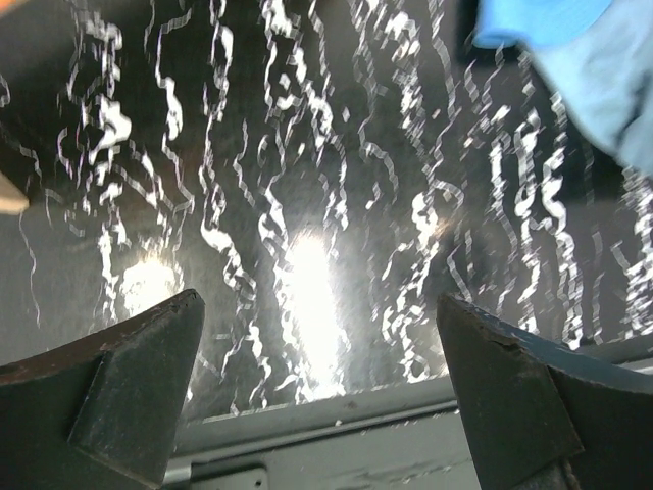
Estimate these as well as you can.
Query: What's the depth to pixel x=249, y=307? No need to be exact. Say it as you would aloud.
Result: three hundred ninety-three millimetres
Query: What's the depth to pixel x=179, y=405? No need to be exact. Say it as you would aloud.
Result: one hundred twenty-four millimetres
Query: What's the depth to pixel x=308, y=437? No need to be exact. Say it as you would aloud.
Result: four hundred fourteen millimetres
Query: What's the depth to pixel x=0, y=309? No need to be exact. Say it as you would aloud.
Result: three hundred forty-four millimetres
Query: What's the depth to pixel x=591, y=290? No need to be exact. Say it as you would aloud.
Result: four hundred eighty-seven millimetres
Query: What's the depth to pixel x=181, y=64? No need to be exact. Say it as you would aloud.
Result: three hundred seventy-two millimetres
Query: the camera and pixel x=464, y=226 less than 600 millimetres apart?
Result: yes
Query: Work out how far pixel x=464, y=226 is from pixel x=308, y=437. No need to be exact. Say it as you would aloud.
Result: two hundred eighty-four millimetres
